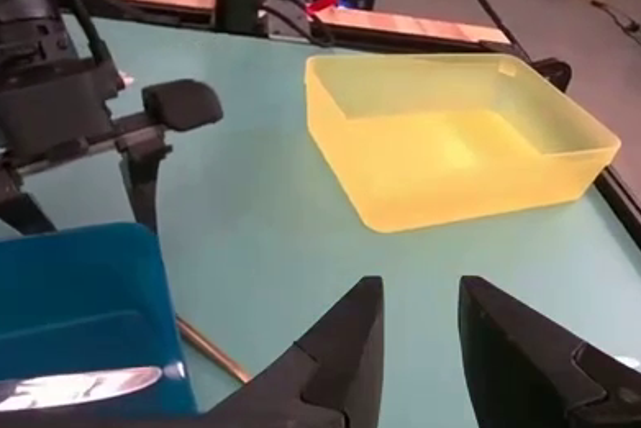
Should the hand be moved left or right to match up with the silver blade near <66, 389>? Reply in plain English.
Answer: That's left.
The silver blade near <66, 389>: still ahead of the fingertips after they advance 8 centimetres in the direction they face? Write 1 for yes and 0 for no.
Answer: 1
In the tool frame, what's the up-or-down component of the offset to the silver blade near <66, 389> from the tool axis? Answer in centimeters. Reply in plain English.
Answer: Jog 13.0 centimetres down.
